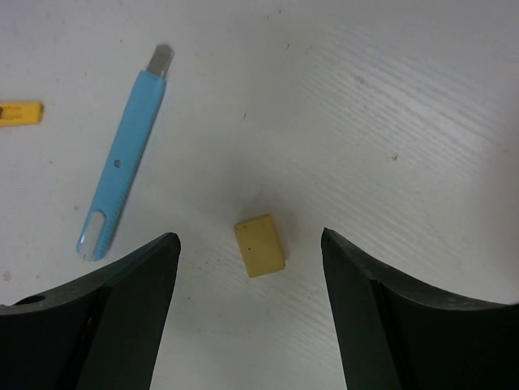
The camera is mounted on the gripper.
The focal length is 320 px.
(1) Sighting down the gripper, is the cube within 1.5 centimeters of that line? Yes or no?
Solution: No.
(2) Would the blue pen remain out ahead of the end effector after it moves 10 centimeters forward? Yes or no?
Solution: No.
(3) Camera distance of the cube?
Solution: 18.5 centimeters.
